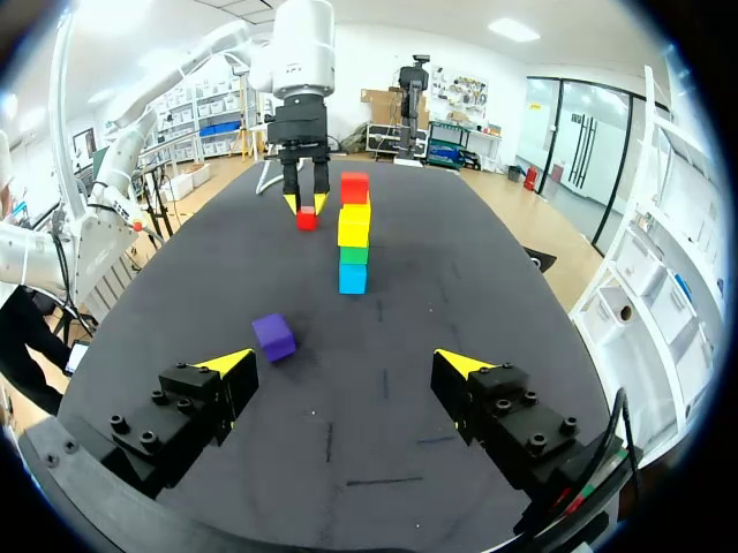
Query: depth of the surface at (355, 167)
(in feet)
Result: 2.2 ft
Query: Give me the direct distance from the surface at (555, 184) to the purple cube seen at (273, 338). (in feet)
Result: 14.6 ft
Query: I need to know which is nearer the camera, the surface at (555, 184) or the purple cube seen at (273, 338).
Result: the purple cube seen at (273, 338)
